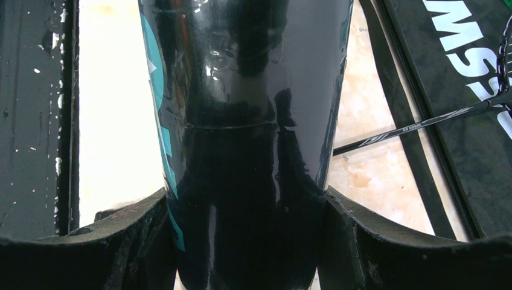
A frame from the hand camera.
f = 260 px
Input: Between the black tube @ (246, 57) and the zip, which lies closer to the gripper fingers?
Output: Go with the black tube.
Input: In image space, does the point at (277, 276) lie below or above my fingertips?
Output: The point at (277, 276) appears below the fingertips in the image.
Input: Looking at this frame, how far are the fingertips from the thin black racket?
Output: Close to 27cm.
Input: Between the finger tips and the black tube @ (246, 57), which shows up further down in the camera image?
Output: The finger tips are further down in the camera image.
